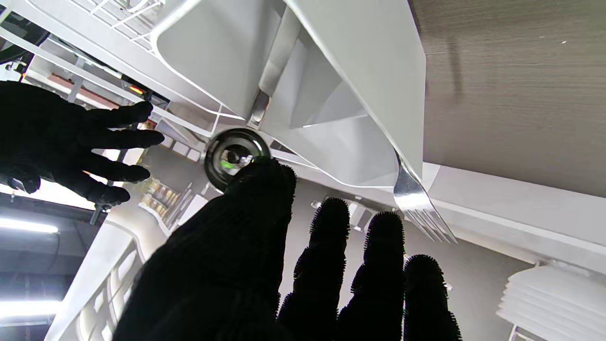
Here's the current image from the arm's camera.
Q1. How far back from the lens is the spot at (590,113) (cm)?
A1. Around 18.7 cm.

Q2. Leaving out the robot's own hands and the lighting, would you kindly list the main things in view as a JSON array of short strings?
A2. ["fork", "white divided container", "white wire rack", "dark-rimmed round object", "brown wood-look surface"]

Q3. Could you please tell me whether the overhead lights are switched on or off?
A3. Switched on

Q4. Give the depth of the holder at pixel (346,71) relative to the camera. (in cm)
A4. Around 7.6 cm.

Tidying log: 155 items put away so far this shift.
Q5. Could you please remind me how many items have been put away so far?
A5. So far, 155 items have been put away this shift.

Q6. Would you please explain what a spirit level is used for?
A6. A spirit level is used to check whether a surface is perfectly horizontal or vertical.

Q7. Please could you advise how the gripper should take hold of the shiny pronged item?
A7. Grip it gently but firmly by its handle, keeping clear of the prongs.

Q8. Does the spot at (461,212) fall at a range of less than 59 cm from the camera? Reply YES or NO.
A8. YES.

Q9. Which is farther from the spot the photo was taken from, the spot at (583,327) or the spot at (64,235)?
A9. The spot at (64,235).

